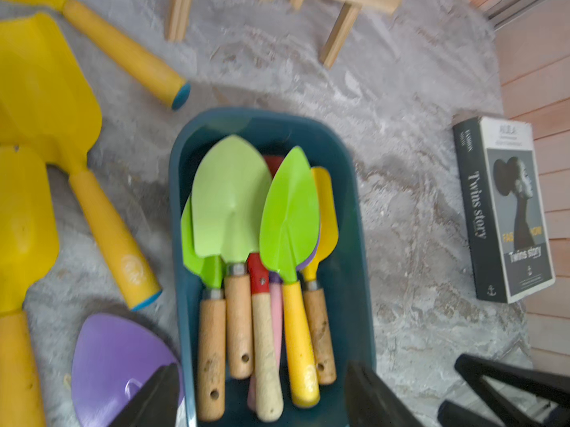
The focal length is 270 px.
(1) What depth does the camera see the pink handle at x=275, y=287 at? [inches] A rough figure will do.
Solution: 10
(2) How long is the yellow handle at x=125, y=261 please? [inches] A rough figure will do.
Solution: 4
(3) please estimate depth for the yellow handle at x=125, y=261
[inches] A rough figure will do.
Solution: 7
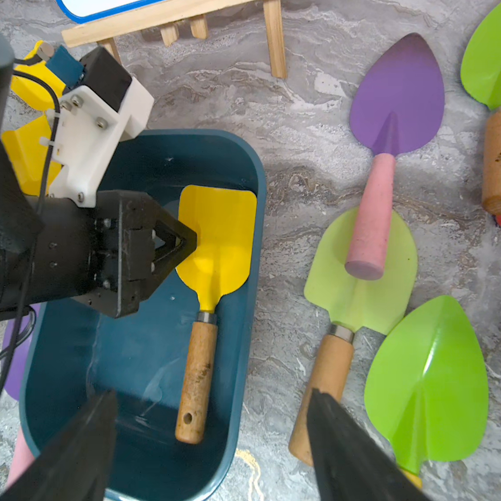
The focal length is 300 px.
(4) What depth does the camera see the pink handle at x=369, y=245 at? [inches] A rough figure will do.
Solution: 8
(5) How long is the pink handle at x=369, y=245 please? [inches] A rough figure will do.
Solution: 4
(6) please estimate depth for the purple shovel at x=398, y=103
[inches] A rough figure will do.
Solution: 11
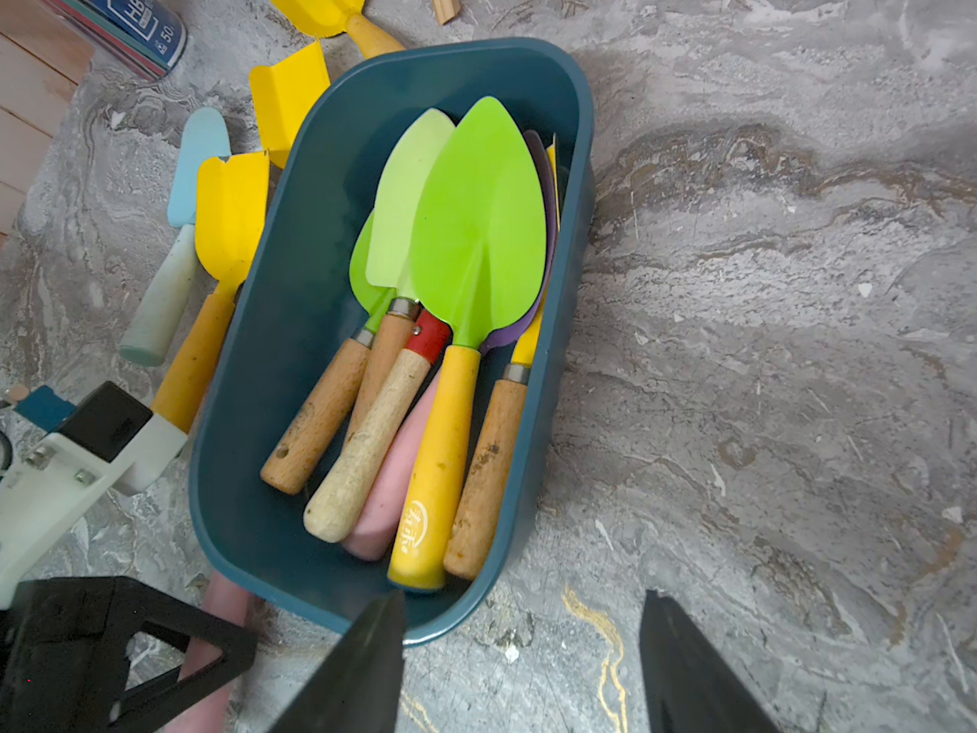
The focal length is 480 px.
(7) What depth does the camera see the green blade at x=479, y=216 at? [inches] A rough figure will do.
Solution: 9
(8) please estimate depth for the pale blue shovel
[inches] A rough figure will do.
Solution: 12
